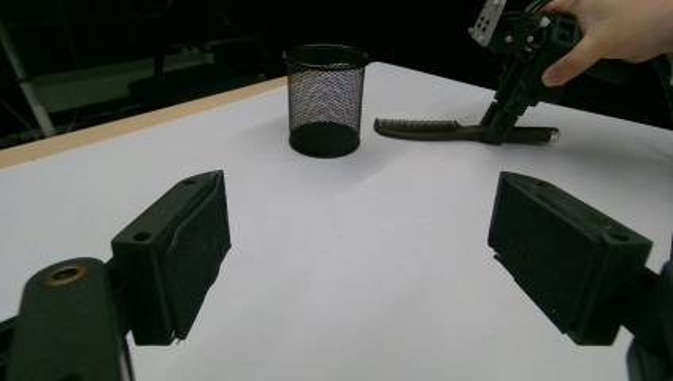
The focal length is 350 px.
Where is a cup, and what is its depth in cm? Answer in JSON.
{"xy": [326, 121], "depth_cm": 35.4}
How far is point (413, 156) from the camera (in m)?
0.390
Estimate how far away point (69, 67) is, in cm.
156.9
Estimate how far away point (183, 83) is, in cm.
120.1
